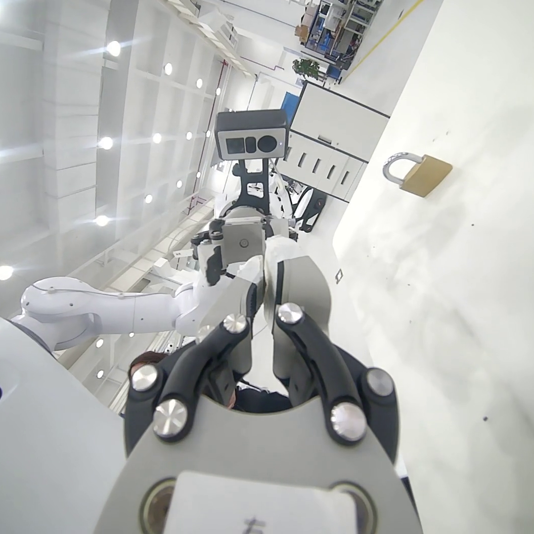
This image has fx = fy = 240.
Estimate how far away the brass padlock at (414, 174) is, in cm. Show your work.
True size ≈ 4.0 cm
Opposite edges: (408, 192), (421, 157)
Size in pixels = √((421 - 408)² + (192 - 157)²) = 37 px
Distance = focal length × true size / size in pixels = 240 × 4.0 / 37 = 25.9 cm
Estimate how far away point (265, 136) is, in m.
0.213
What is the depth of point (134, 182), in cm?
474.9
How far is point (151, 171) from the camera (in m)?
5.136
